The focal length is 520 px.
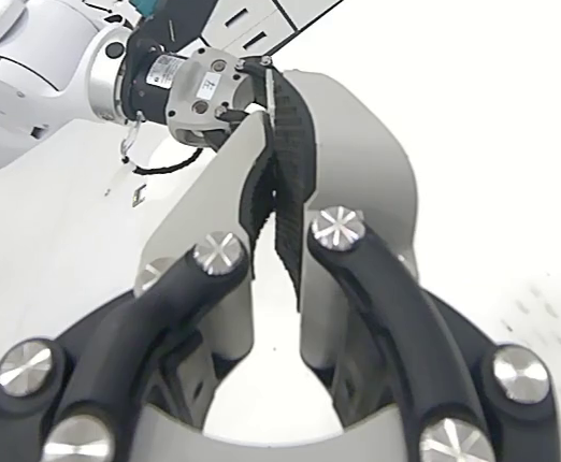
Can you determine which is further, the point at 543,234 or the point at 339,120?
the point at 543,234

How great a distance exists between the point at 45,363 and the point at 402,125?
36.6 cm

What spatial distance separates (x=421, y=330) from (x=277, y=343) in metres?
0.28

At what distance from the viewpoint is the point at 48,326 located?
88.50 inches

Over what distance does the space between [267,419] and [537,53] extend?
0.31 m

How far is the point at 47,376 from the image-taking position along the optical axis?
0.09 meters

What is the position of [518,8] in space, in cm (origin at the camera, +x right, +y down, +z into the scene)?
(20.0, -18.1, 40.2)

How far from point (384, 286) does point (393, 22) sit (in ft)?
1.58

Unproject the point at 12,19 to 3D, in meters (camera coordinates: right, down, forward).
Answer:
(-0.215, -0.166, 0.374)

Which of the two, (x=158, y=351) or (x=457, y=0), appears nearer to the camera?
(x=158, y=351)

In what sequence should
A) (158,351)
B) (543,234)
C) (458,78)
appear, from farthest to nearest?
(458,78), (543,234), (158,351)

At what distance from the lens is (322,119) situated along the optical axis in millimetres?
113

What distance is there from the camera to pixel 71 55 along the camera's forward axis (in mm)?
380

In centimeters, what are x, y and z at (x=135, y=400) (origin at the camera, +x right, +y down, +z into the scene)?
(-2.1, 2.4, 8.0)

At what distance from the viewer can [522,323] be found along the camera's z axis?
0.27 m

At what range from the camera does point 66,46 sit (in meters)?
0.38

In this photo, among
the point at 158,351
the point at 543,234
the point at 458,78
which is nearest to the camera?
the point at 158,351

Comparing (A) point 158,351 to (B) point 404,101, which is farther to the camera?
(B) point 404,101

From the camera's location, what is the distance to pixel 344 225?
0.333 feet

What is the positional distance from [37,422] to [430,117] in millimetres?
368

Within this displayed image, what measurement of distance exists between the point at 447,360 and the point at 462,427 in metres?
0.01

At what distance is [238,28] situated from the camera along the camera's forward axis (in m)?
2.25

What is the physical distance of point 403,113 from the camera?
41.6cm
